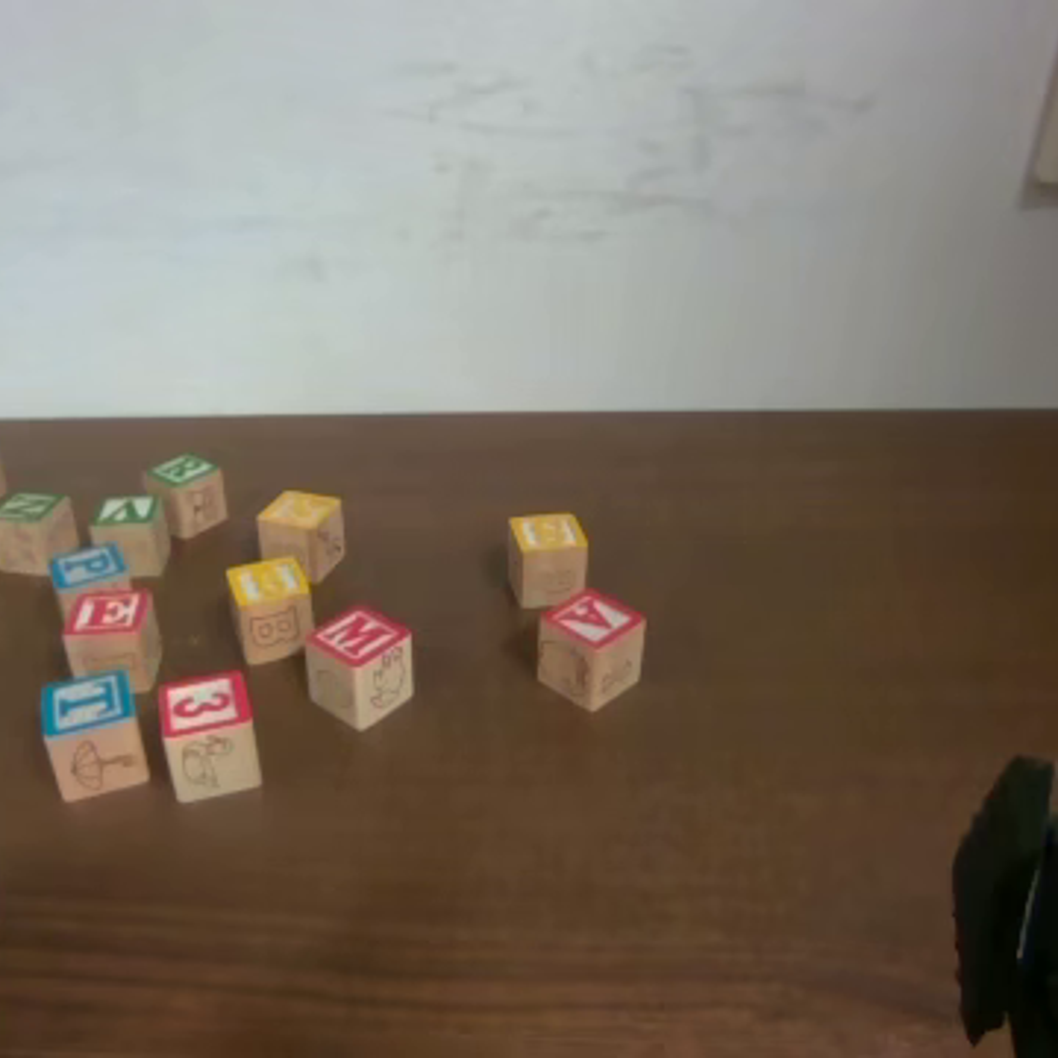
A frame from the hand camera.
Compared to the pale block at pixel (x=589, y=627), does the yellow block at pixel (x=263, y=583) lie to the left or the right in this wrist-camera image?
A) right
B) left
B) left
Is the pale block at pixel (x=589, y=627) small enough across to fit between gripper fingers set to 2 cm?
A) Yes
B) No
B) No
